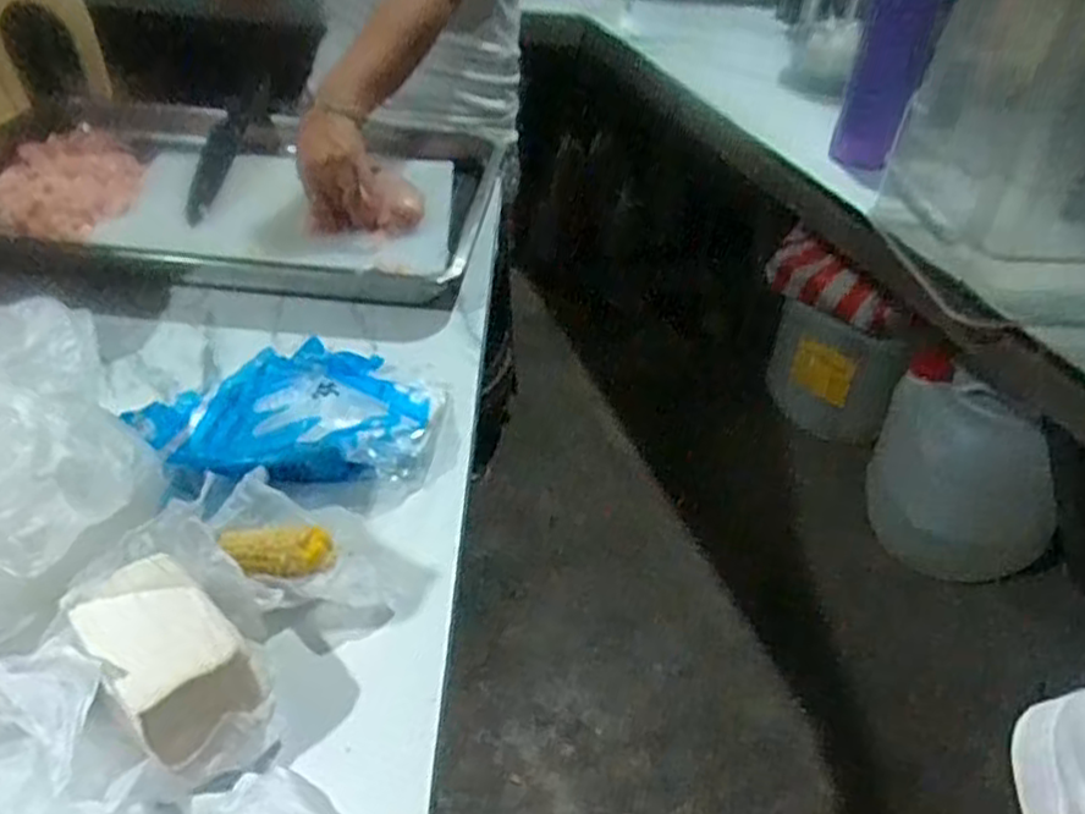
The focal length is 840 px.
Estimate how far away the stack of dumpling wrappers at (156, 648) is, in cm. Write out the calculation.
Endpoints: (113, 573), (216, 732)
True size ≈ 9.7 cm
Size in pixels = √((216 − 113)² + (732 − 573)²) = 189 px
Distance from the camera = focal length × true size ÷ size in pixels = 840 × 9.7 ÷ 189 = 43.1 cm
